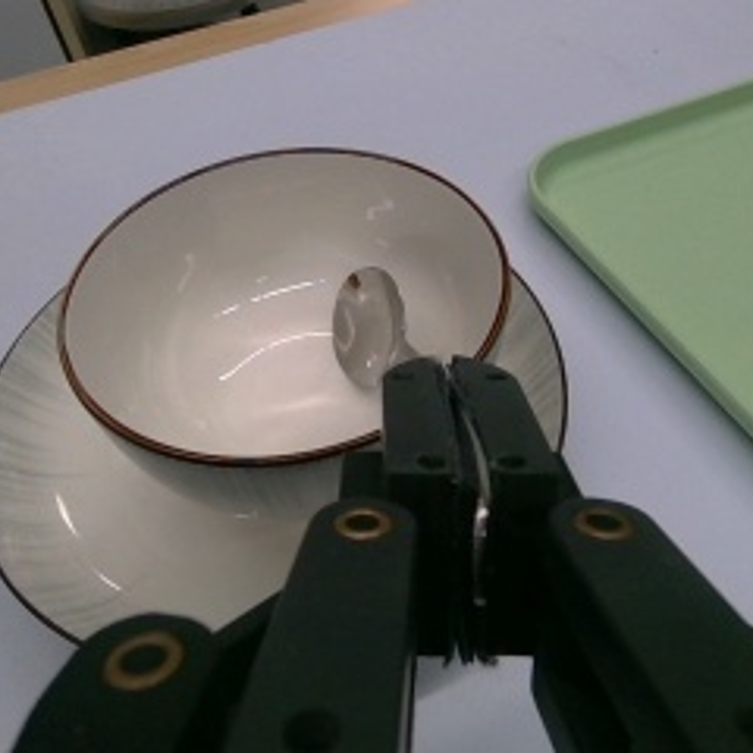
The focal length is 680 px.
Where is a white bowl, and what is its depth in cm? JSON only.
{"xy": [196, 324], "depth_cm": 21.6}
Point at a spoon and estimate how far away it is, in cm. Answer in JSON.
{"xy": [384, 346], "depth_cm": 18.6}
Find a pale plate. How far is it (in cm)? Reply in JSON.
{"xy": [111, 550], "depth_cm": 19.5}
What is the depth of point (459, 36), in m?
0.404
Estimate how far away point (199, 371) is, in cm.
21.7
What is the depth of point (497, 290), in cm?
17.2
